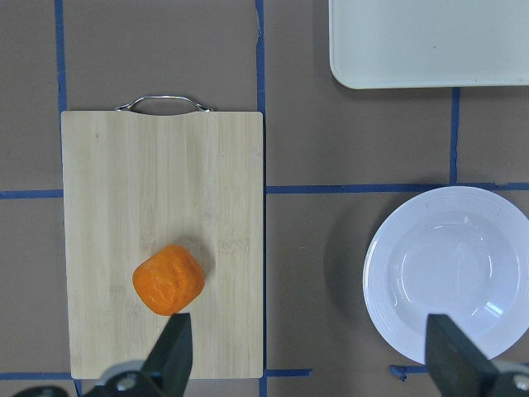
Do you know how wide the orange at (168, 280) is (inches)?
2.9
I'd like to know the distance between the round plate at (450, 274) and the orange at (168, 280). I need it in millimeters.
349
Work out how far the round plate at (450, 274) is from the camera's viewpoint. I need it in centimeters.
48.6
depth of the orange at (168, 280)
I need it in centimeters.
42.4
